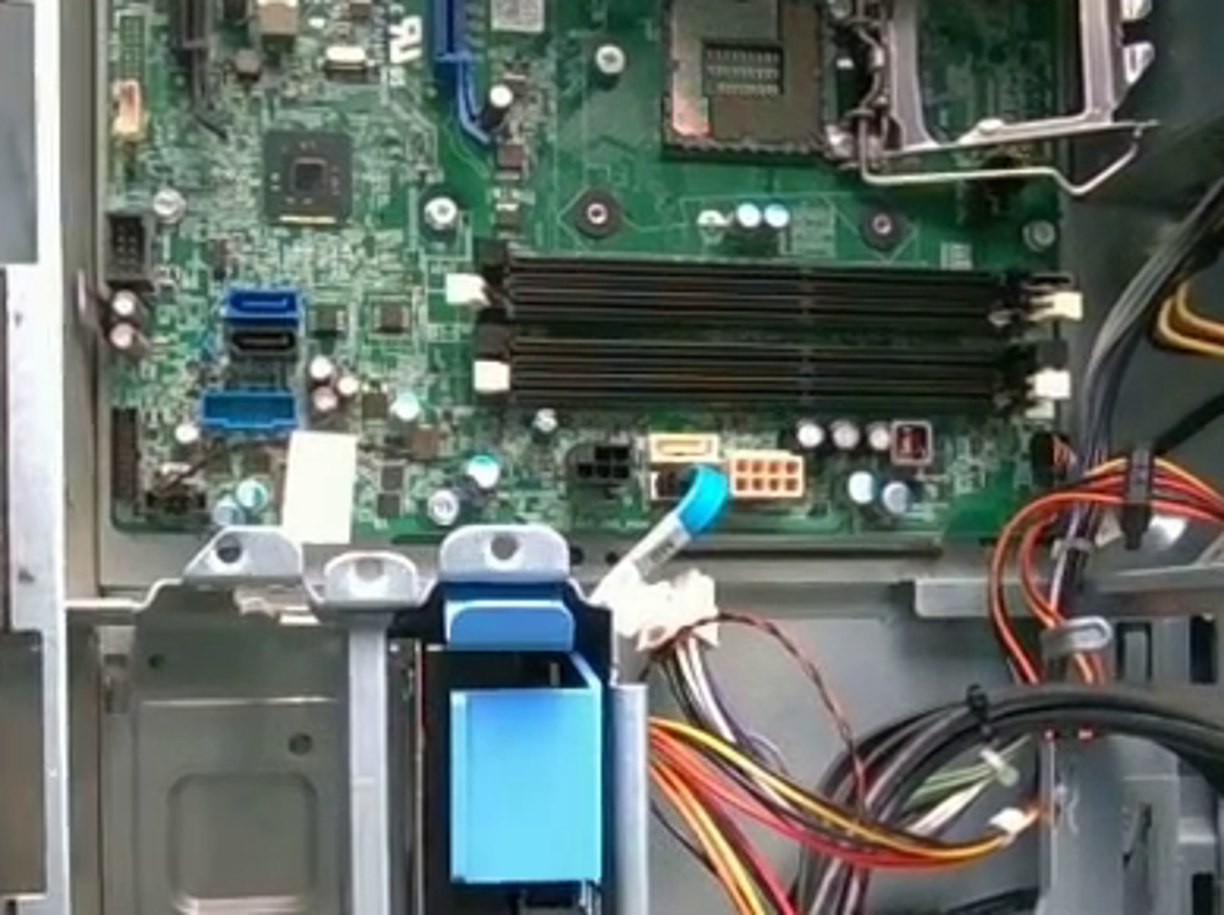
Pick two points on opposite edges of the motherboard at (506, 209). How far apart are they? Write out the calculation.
Real size ~ 24.2 cm
Endpoints: (105, 209), (1058, 209)
Apparent size = 1058 - 105 = 953 px
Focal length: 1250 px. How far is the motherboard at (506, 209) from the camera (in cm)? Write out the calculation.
Depth = focal length * real size / apparent size = 1250 * 24.2 / 953 = 31.7 cm
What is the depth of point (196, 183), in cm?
29.9
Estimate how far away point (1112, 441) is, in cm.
34.0
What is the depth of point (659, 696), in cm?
31.8
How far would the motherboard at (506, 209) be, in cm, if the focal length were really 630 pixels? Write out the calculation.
Depth = focal length * real size / apparent size = 630 * 24.2 / 953 = 16.0 cm
